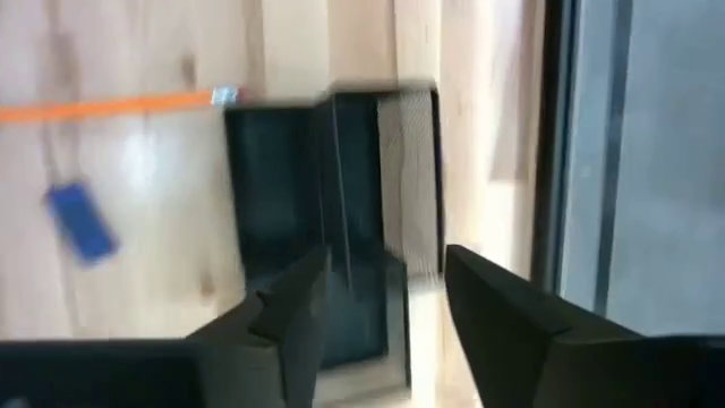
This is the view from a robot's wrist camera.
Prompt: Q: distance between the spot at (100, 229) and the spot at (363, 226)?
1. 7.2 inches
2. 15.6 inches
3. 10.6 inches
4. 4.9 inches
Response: 1

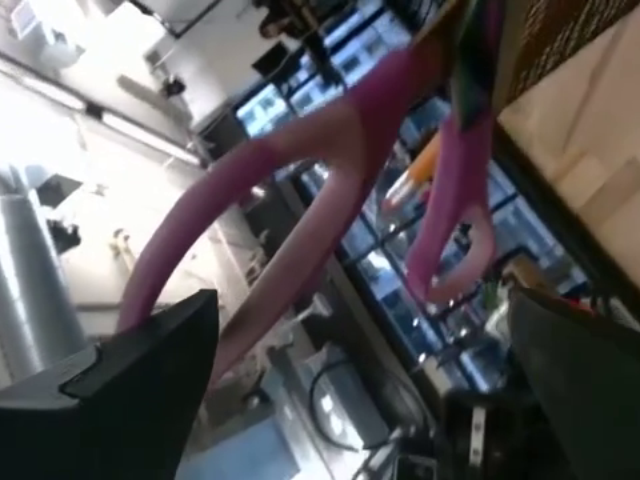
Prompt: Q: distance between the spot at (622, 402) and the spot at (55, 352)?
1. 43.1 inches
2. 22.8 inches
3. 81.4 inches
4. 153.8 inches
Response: 3

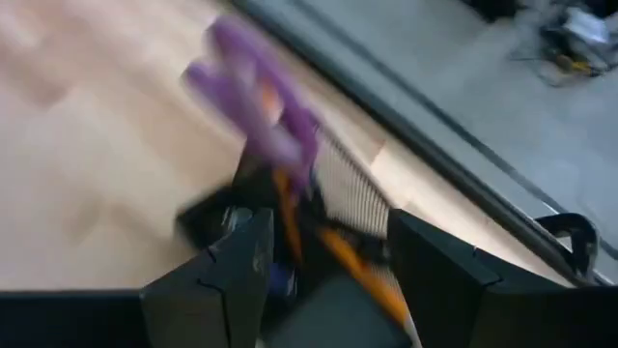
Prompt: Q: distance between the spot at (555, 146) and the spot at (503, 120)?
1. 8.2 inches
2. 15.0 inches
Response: 2

